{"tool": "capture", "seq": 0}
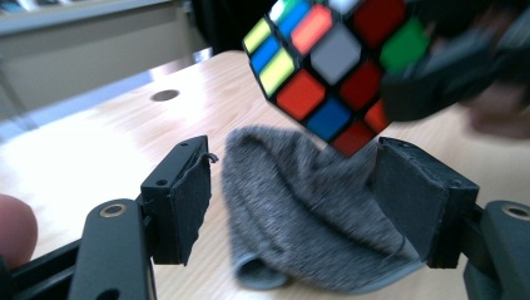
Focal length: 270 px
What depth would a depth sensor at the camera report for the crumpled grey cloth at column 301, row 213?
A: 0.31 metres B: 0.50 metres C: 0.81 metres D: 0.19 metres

D

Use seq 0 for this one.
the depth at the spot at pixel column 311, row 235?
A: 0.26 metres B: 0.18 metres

B

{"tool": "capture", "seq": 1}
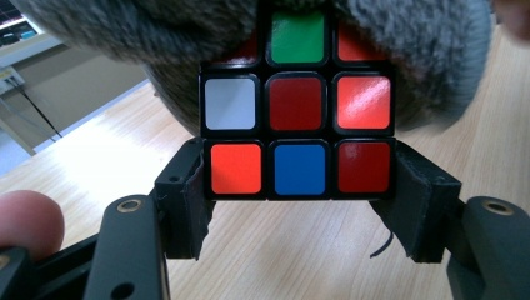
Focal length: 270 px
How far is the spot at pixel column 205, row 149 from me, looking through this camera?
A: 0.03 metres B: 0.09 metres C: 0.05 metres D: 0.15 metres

B

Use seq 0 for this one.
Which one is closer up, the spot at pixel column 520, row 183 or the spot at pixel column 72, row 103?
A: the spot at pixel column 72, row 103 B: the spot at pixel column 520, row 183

B

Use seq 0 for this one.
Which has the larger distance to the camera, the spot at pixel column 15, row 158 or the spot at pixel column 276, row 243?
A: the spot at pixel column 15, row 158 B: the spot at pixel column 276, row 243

A

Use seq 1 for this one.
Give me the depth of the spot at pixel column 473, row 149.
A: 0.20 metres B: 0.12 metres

A

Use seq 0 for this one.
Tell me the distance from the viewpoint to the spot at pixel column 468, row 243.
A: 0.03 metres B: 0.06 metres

B

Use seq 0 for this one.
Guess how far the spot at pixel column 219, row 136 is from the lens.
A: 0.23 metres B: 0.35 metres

B

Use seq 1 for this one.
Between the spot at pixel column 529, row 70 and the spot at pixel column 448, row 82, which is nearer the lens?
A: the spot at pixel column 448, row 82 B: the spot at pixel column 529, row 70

A

